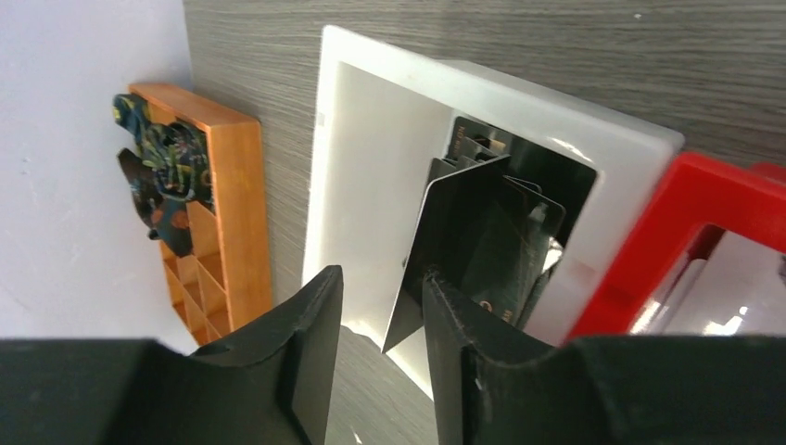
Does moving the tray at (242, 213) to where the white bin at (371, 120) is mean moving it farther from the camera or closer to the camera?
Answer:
Closer
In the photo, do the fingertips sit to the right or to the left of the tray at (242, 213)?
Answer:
Right
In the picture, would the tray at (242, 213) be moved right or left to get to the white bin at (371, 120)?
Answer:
Right
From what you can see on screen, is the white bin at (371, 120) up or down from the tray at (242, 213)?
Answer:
Up
